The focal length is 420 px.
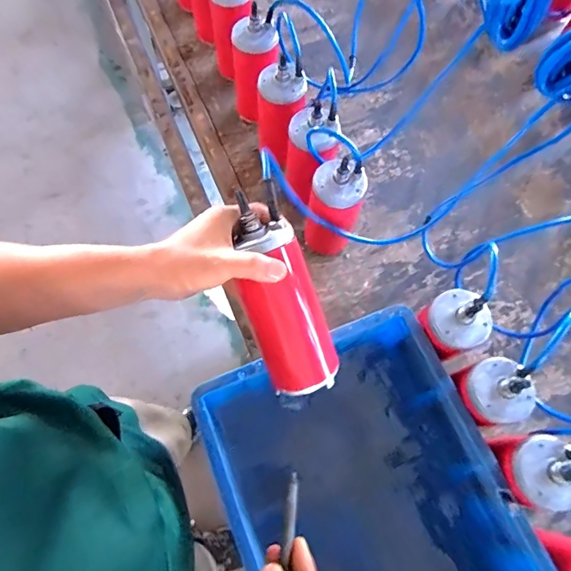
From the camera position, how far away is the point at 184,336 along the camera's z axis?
57.28 inches

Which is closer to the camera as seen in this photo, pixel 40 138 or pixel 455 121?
pixel 455 121

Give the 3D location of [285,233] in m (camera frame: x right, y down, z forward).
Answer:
(0.000, -0.051, 0.411)

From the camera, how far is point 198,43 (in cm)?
86.6

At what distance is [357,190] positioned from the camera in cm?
57.4

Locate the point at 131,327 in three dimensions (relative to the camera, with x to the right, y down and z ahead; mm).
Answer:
(-504, 139, 1373)

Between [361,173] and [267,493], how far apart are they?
1.533 feet

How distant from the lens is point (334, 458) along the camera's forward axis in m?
0.596

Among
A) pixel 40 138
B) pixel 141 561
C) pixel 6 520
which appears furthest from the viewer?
pixel 40 138

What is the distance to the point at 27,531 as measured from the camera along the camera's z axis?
240 millimetres

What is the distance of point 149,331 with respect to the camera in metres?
1.399

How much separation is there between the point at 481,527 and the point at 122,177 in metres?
1.699

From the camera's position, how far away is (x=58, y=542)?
266mm

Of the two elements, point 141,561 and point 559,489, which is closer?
point 141,561

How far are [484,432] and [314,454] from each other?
0.260m

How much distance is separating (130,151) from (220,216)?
4.927 feet

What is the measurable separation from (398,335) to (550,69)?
329 millimetres

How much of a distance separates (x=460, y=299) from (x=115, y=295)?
1.299 feet

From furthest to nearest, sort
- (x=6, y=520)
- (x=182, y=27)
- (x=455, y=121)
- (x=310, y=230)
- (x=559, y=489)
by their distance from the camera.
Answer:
1. (x=182, y=27)
2. (x=455, y=121)
3. (x=310, y=230)
4. (x=559, y=489)
5. (x=6, y=520)

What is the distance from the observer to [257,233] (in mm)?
413

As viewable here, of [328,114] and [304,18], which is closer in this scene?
[328,114]

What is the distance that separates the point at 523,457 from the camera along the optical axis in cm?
46.8

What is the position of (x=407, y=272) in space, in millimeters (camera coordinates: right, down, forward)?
(206, -22, 717)
